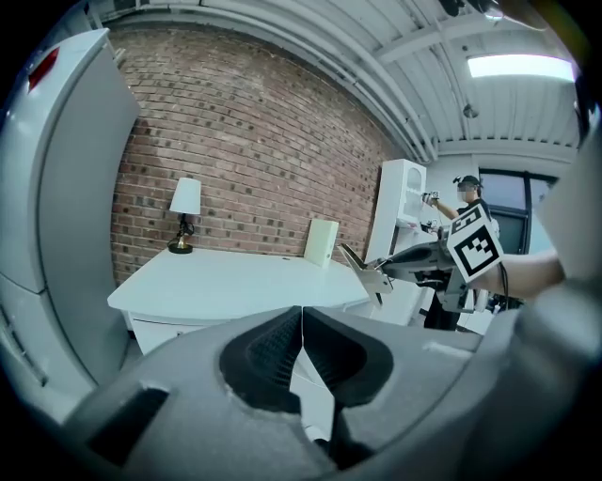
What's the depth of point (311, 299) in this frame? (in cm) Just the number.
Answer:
52.2
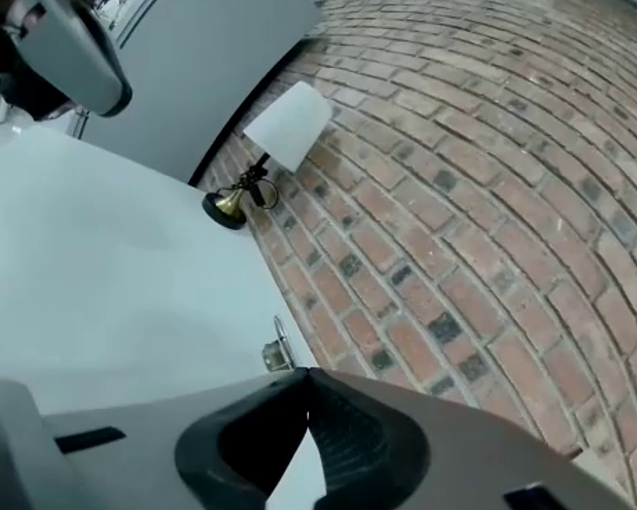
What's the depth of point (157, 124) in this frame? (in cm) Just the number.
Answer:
58.4
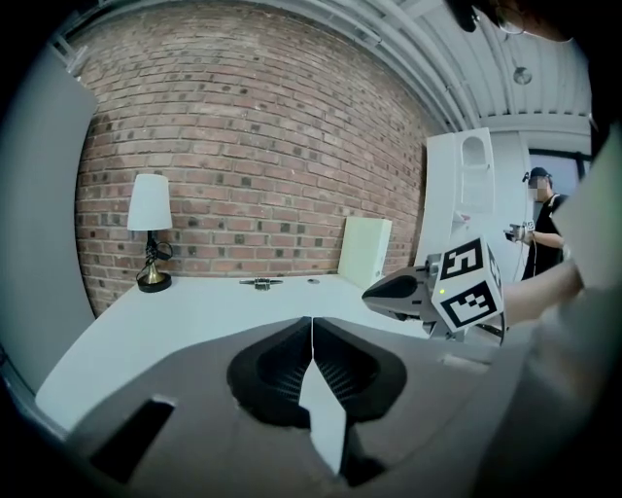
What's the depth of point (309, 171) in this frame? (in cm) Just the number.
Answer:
63.6
